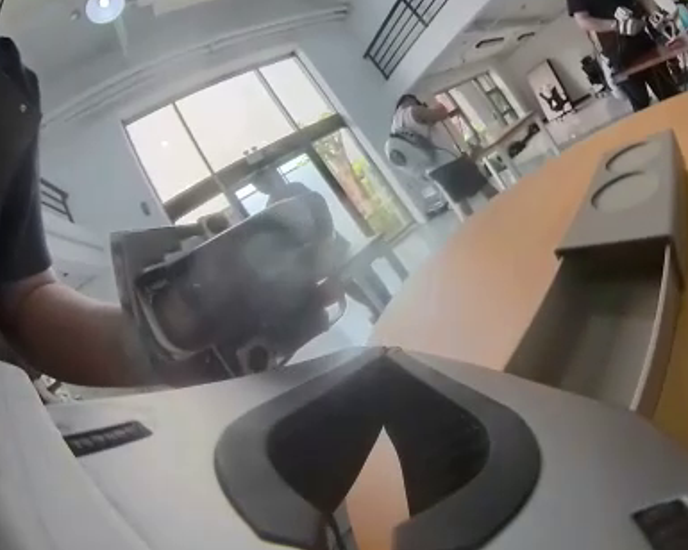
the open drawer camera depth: 0.21 meters
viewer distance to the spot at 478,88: 6.75 meters
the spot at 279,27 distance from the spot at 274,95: 1.56 meters
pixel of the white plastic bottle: not in view
